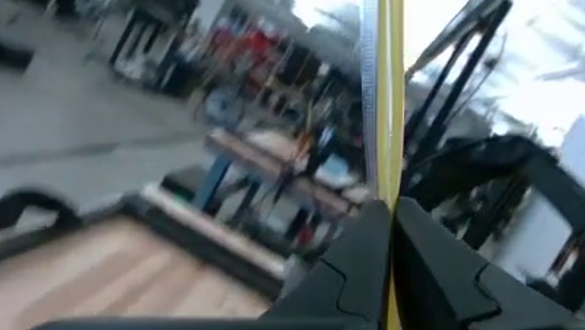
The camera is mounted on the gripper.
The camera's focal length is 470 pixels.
What's the camera depth reading for the spot at pixel (314, 178)?
Answer: In this image, the depth of the spot at pixel (314, 178) is roughly 2.03 metres.
What's the camera depth reading for the spot at pixel (556, 95)?
Answer: In this image, the depth of the spot at pixel (556, 95) is roughly 3.47 metres.
What's the camera depth reading for the spot at pixel (139, 27)?
Answer: In this image, the depth of the spot at pixel (139, 27) is roughly 5.61 metres.
What's the camera depth reading for the spot at pixel (114, 63)?
Answer: In this image, the depth of the spot at pixel (114, 63) is roughly 5.78 metres.
What's the camera depth reading for the spot at pixel (263, 137)?
Answer: In this image, the depth of the spot at pixel (263, 137) is roughly 2.43 metres.
What's the camera depth reading for the spot at pixel (43, 50)?
Answer: In this image, the depth of the spot at pixel (43, 50) is roughly 5.36 metres.
